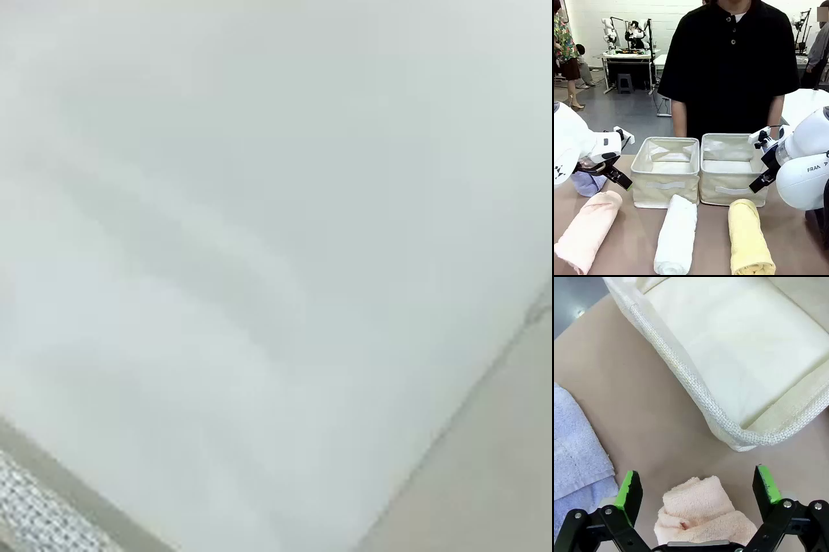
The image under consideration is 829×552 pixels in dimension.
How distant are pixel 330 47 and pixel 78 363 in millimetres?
127

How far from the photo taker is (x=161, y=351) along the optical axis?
25.6 centimetres

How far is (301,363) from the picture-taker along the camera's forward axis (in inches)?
10.29

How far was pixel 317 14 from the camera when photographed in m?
0.298

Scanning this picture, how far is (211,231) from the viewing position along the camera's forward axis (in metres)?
0.269

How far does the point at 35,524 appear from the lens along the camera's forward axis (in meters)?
0.114

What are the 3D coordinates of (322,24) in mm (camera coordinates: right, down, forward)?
(15, -82, 297)

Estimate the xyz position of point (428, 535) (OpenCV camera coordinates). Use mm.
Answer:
(37, 61, 216)

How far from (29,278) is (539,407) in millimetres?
140

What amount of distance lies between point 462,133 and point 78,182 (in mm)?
120

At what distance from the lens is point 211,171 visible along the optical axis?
27.5 cm

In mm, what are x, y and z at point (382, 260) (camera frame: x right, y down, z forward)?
(31, -5, 275)

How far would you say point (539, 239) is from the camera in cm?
28.7

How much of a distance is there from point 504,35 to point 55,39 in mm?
147

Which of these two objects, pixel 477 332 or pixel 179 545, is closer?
pixel 179 545

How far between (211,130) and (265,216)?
3.1 centimetres

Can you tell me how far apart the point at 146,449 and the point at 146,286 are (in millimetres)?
46

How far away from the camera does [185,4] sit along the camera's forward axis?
292 millimetres

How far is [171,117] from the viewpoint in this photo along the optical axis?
278 millimetres

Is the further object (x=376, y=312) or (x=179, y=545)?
(x=376, y=312)
